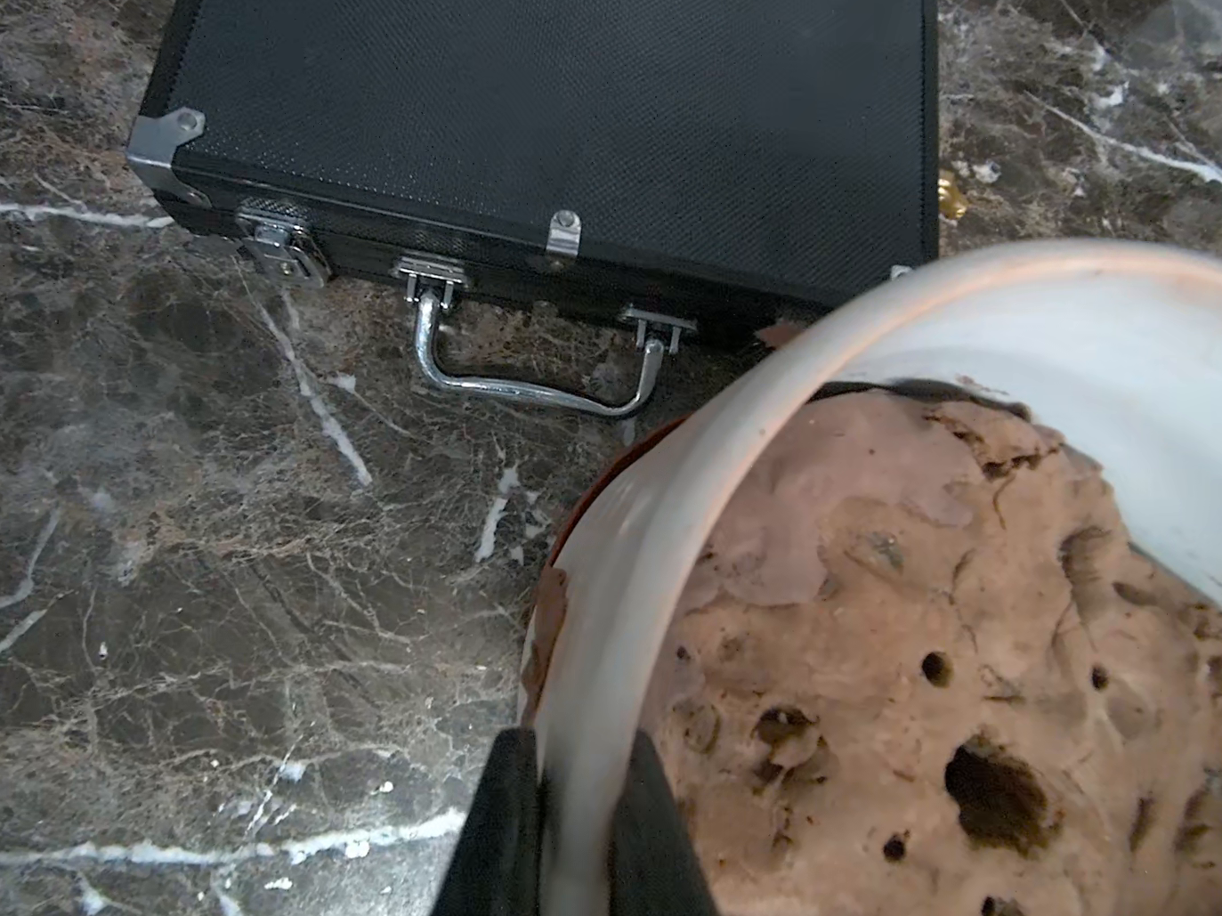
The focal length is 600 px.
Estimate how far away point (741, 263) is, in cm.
22.3
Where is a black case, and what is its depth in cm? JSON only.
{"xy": [443, 71], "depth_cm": 22.1}
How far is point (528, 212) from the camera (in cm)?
21.5
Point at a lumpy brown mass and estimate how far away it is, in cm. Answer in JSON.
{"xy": [954, 709], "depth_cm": 11.7}
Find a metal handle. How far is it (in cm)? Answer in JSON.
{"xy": [491, 386], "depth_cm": 25.2}
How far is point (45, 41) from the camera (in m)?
0.264
